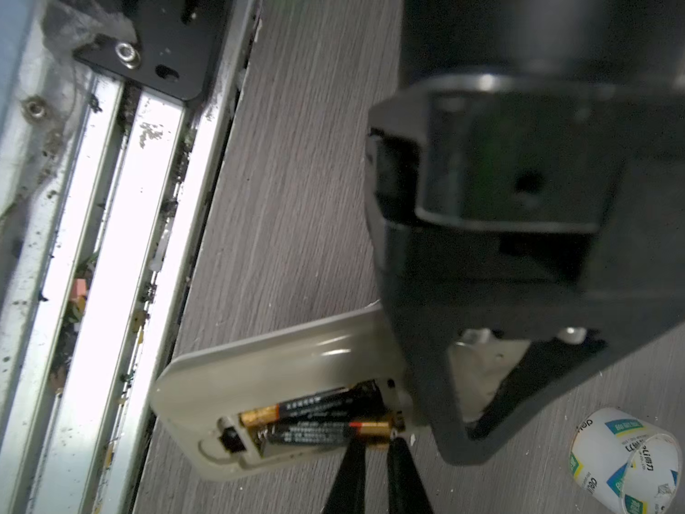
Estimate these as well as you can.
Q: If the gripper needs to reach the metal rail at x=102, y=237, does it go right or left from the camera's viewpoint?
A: Left.
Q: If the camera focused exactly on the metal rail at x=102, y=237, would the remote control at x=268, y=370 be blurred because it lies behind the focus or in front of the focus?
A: In front of the focus.
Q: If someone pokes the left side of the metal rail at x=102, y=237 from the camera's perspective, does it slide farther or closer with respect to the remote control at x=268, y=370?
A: Closer.
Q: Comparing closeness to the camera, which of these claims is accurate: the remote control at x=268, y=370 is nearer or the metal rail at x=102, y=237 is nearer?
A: The remote control is nearer.
